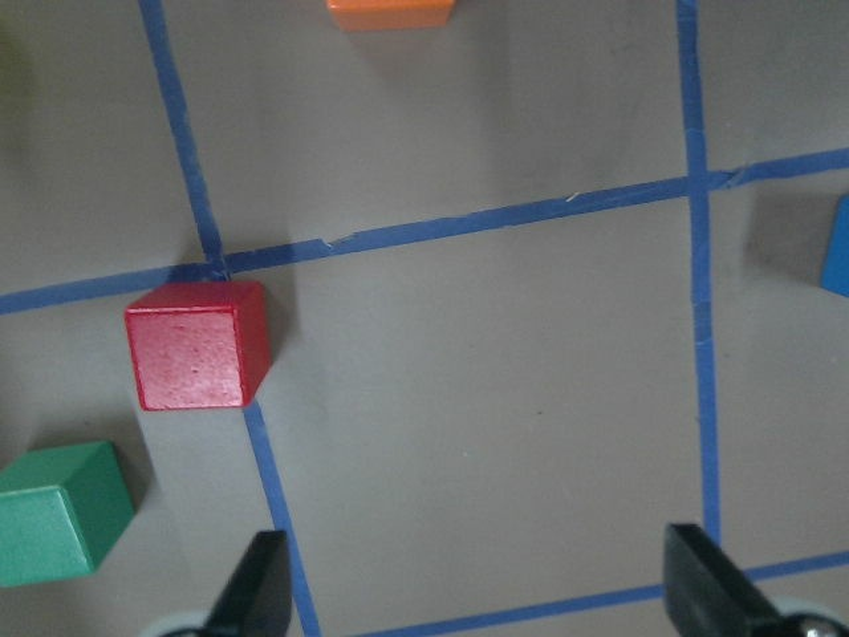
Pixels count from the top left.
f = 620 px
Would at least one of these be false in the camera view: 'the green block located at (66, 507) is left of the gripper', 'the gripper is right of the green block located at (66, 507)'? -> No
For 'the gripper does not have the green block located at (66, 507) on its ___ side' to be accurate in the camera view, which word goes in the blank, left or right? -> Right
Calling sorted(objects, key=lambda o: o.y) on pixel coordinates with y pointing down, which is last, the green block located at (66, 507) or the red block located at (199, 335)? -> The green block
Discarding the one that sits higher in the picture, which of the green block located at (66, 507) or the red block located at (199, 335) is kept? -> The green block
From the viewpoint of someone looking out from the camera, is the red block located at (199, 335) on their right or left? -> Left
